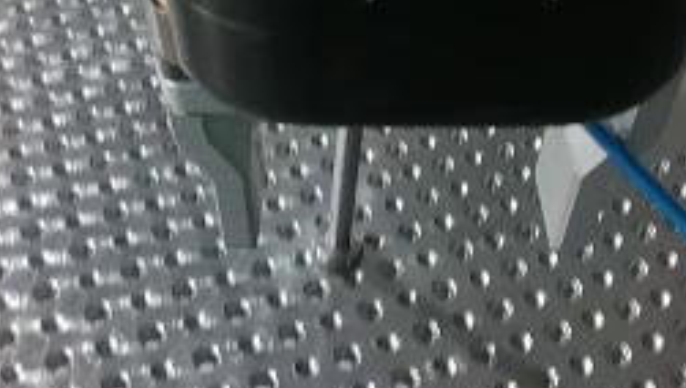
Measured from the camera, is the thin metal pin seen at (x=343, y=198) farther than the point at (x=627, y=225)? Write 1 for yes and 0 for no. 0
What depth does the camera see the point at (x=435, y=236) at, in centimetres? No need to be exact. 31 cm.
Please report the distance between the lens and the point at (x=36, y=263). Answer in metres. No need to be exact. 0.29 m.
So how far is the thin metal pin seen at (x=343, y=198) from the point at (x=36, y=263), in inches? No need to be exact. 4 in.
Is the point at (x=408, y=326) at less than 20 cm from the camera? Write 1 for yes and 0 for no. 0
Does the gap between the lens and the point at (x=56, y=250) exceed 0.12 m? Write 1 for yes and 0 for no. 1
